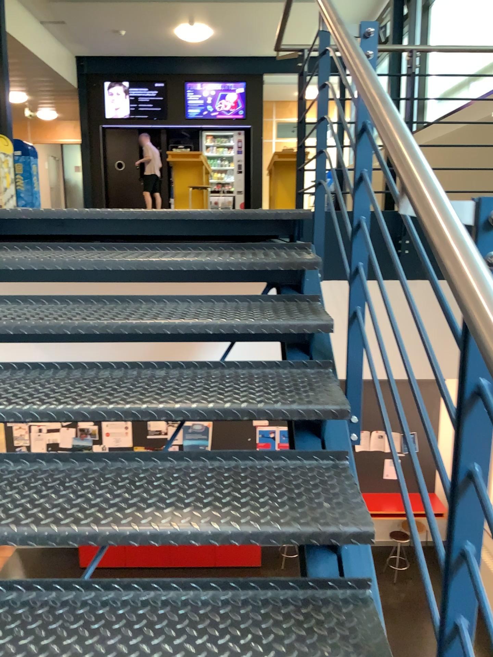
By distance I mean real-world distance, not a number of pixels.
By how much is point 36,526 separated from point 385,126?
107 centimetres

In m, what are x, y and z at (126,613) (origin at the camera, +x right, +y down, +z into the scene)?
(-0.25, 0.61, 1.15)

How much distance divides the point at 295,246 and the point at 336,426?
0.91 m

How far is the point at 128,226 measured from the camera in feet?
7.56

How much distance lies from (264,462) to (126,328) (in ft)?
2.06

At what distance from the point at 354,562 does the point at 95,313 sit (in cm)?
109

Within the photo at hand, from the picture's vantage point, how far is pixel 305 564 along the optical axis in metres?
1.29

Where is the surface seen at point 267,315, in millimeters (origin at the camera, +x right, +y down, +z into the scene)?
(69, -18, 1758)

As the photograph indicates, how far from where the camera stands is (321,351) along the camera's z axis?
6.00ft

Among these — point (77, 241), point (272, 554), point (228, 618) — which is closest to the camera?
point (228, 618)

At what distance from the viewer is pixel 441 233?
24.7 inches

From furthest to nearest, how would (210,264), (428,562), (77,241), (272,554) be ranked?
(77,241)
(210,264)
(272,554)
(428,562)

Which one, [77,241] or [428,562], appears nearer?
[428,562]

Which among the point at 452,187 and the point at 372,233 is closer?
the point at 372,233

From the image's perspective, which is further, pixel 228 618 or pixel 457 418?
pixel 228 618

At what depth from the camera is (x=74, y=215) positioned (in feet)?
7.45

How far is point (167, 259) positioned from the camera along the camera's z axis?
7.01 feet

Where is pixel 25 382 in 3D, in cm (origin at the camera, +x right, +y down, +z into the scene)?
(-64, 18, 160)

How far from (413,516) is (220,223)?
1505 millimetres

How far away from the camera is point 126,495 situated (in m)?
1.31

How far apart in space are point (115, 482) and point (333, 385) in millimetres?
670

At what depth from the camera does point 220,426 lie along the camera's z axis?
1.85 m

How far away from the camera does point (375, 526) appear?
48.4 inches
